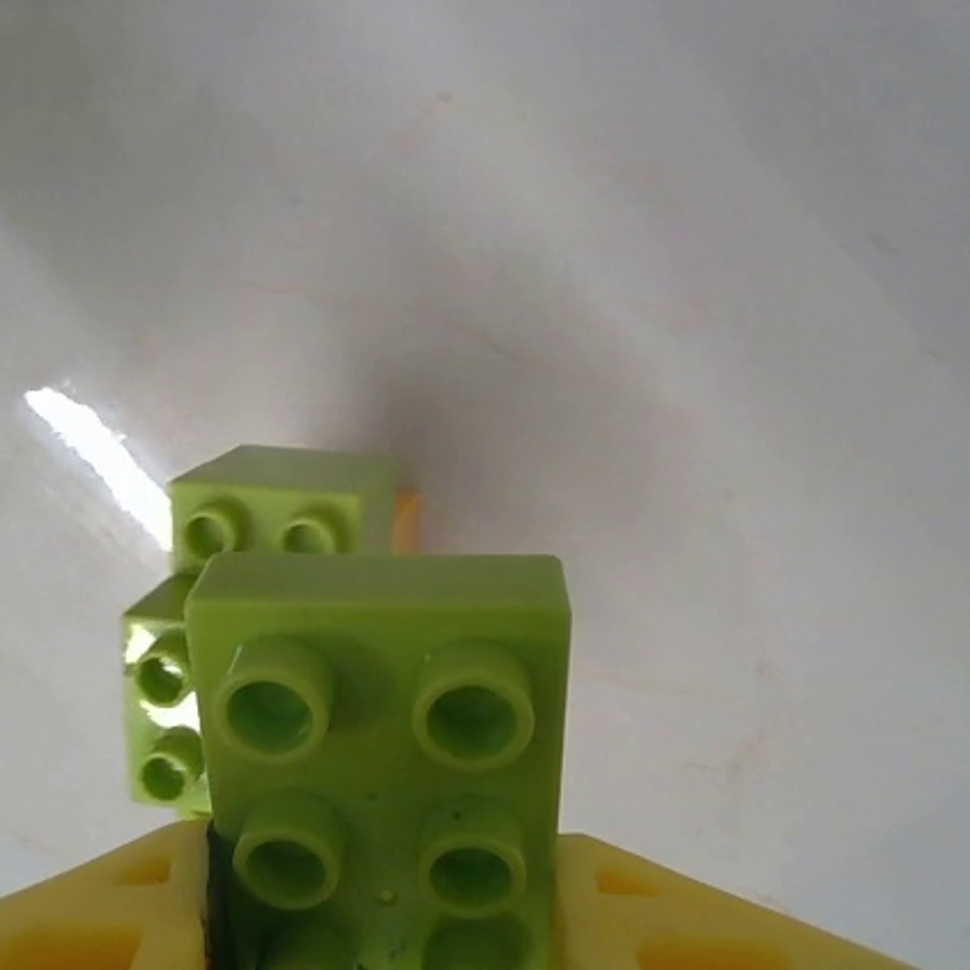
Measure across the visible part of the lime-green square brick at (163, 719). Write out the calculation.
Actual size ≈ 3.3 cm
Endpoints: (153, 590), (170, 806)
Apparent size = √((170 - 153)² + (806 - 590)²) = 217 px
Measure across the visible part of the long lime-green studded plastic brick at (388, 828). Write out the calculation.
Actual size ≈ 3.1 cm
Endpoints: (217, 828), (555, 828)
Apparent size = 555 - 217 = 338 px
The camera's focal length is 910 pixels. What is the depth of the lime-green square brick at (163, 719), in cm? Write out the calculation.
Distance = focal length · actual size / apparent size = 910 · 3.3 / 217 = 13.8 cm
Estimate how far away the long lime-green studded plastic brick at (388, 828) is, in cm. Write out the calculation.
Distance = focal length · actual size / apparent size = 910 · 3.1 / 338 = 8.3 cm
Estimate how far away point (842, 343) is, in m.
0.192
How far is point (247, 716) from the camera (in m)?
0.078
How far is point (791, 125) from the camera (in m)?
0.182
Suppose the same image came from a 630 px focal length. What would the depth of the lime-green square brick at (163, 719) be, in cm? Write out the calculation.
Distance = focal length · actual size / apparent size = 630 · 3.3 / 217 = 9.6 cm
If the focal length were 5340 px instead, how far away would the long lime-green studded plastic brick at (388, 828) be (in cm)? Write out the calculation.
Distance = focal length · actual size / apparent size = 5340 · 3.1 / 338 = 49.0 cm
